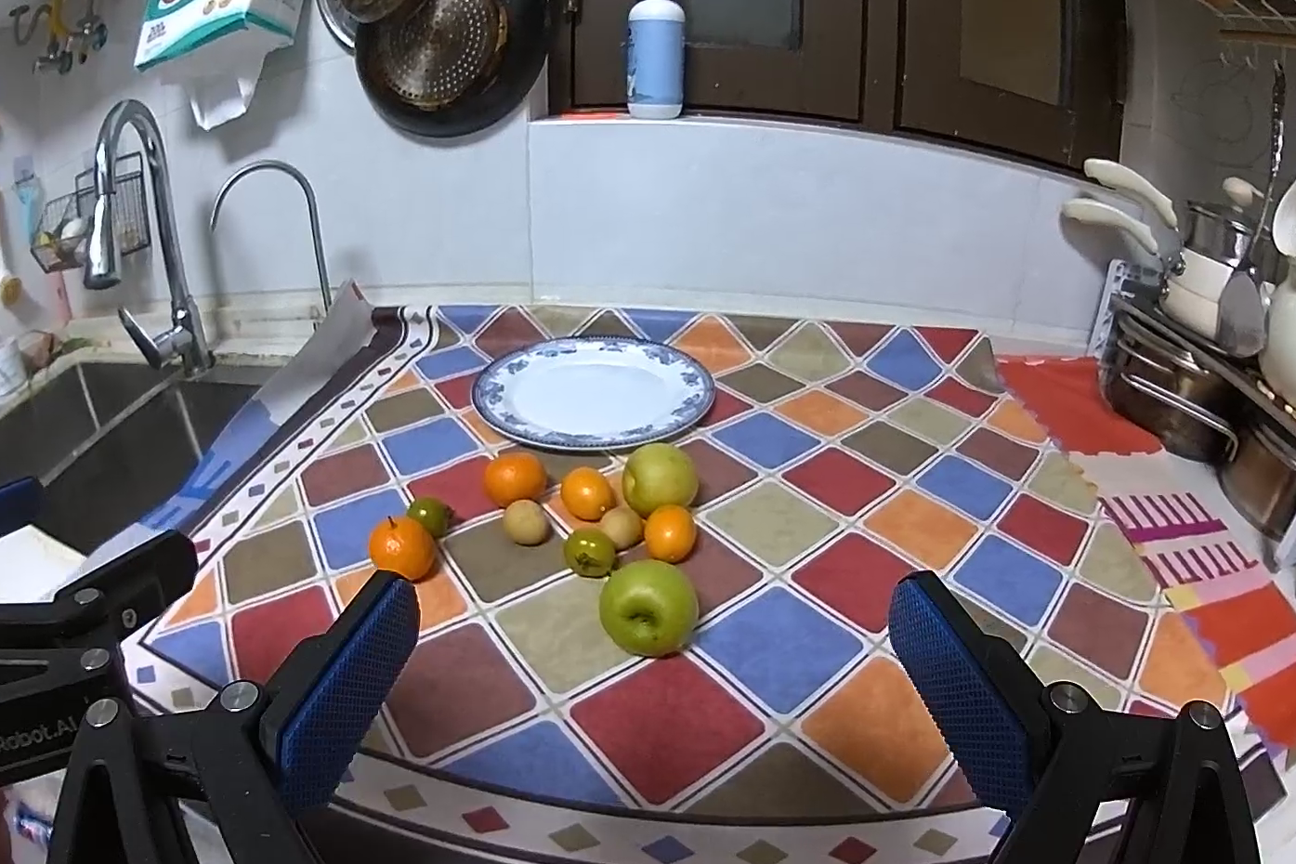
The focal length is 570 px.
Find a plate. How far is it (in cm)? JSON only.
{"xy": [565, 395], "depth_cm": 52.3}
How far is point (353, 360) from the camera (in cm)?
58.6
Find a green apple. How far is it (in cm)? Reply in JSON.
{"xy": [648, 600], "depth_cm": 25.9}
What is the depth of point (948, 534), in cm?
35.7
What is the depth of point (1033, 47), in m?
0.502
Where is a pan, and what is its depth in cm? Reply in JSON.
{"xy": [451, 68], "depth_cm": 48.1}
